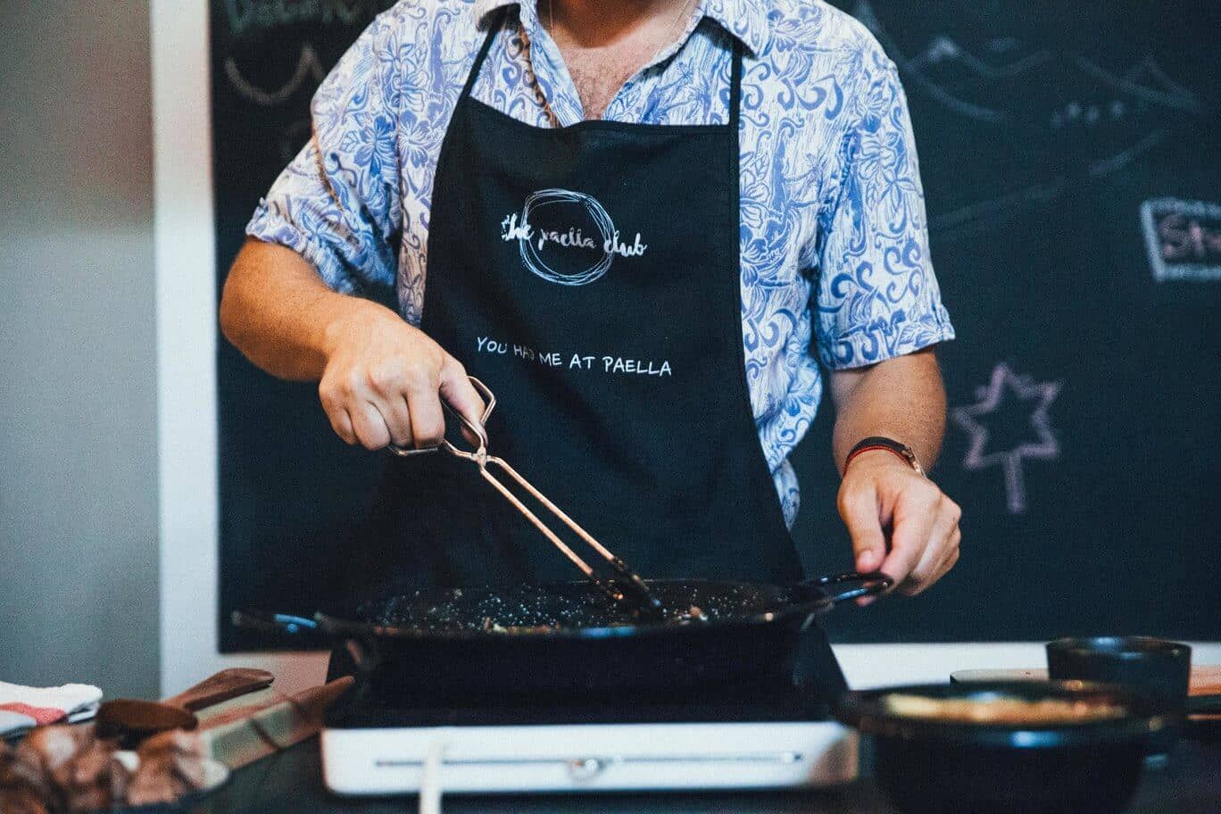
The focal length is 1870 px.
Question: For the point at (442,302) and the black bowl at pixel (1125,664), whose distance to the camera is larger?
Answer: The point at (442,302).

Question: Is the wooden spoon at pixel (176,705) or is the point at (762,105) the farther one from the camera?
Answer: The point at (762,105).

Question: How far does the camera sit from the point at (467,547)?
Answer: 1.78 meters.

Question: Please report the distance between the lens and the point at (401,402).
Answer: 1.51 meters.

